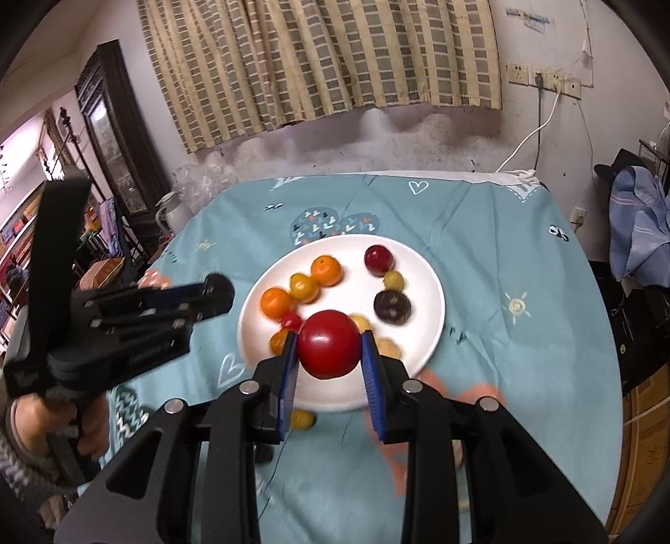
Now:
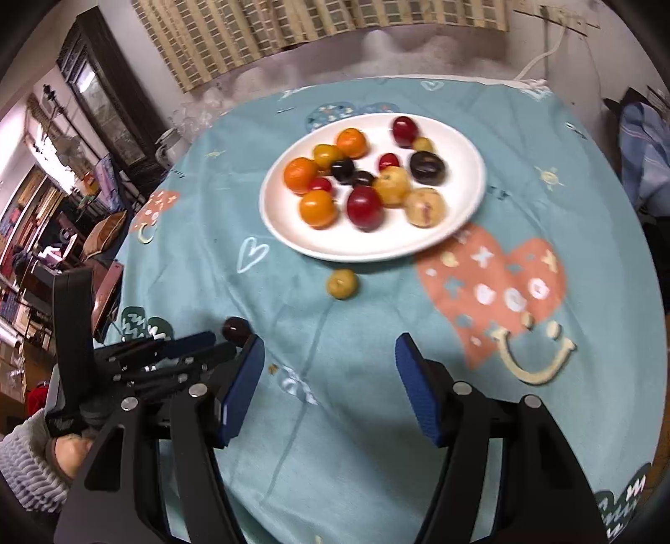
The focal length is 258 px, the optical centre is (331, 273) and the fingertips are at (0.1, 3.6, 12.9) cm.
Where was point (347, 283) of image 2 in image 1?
[305, 421]
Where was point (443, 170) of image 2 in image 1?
[405, 313]
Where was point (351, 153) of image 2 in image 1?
[326, 281]
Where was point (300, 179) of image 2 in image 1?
[274, 309]
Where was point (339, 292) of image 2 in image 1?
[299, 426]
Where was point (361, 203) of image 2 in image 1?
[324, 352]
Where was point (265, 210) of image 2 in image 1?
[241, 338]
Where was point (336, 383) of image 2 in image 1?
[291, 492]
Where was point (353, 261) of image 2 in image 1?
[311, 407]
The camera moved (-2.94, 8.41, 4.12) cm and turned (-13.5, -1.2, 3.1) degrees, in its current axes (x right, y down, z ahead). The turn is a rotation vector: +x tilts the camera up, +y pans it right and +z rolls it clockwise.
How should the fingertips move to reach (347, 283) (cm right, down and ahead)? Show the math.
Match in image 1: (305, 421)
Lens distortion: too large to triangulate
Depth: about 21.8 cm
Right of the camera = (x - centre x) * depth / focal length = (347 - 331) * 21.8 / 258 = 1.4 cm
Down from the camera = (y - centre y) * depth / focal length = (283 - 273) * 21.8 / 258 = 0.8 cm
From the fingertips = (right, down, depth) - fingertips = (1.4, 0.8, 21.8) - (0.1, 3.6, 12.9) = (1.3, -2.8, 8.9) cm
Between the fingers? no
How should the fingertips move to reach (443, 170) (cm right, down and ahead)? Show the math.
Match in image 1: (405, 313)
Lens distortion: too large to triangulate
Depth: about 24.2 cm
Right of the camera: about 11.9 cm
Down from the camera: about -11.0 cm
From the fingertips = (right, down, depth) - fingertips = (11.9, -11.0, 24.2) - (0.1, 3.6, 12.9) = (11.8, -14.6, 11.3) cm
Between the fingers? no
